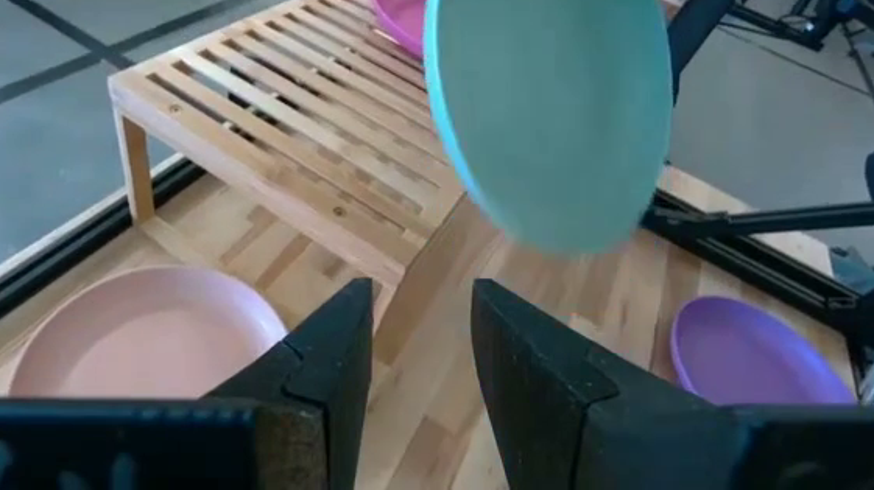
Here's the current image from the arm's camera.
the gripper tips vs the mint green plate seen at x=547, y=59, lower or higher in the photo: lower
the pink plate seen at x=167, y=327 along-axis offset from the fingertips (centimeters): 26.5
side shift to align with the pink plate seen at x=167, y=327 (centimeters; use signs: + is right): -19.1
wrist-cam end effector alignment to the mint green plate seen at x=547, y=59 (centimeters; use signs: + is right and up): (+8.7, +4.0)
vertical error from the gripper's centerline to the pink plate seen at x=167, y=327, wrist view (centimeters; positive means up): -17.6
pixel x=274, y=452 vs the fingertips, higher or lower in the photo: lower
